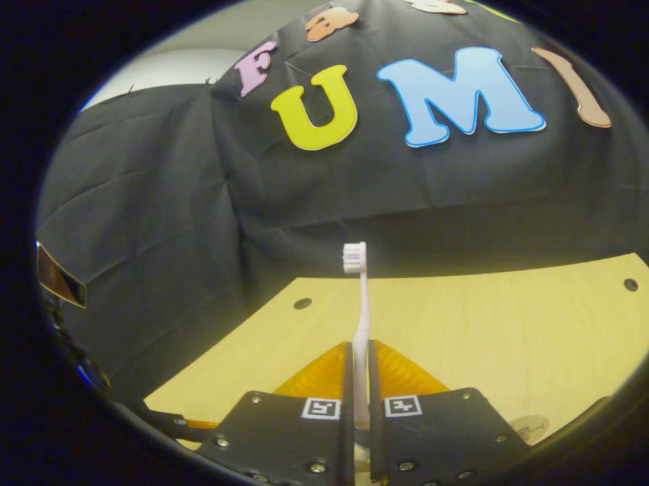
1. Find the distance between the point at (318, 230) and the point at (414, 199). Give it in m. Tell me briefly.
distance from the point at (318, 230) to the point at (414, 199) is roughly 0.314 meters
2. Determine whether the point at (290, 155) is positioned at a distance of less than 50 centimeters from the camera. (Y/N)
N
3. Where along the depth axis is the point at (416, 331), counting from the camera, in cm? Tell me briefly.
In this image, the depth of the point at (416, 331) is roughly 32.8 centimeters.
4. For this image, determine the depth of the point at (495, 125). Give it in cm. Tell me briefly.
The range from the camera to the point at (495, 125) is 27.9 centimeters.
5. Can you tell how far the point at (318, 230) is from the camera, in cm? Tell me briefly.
Relative to the camera, the point at (318, 230) sits at a depth of 67.2 centimeters.
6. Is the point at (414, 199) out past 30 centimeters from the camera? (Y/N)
Y
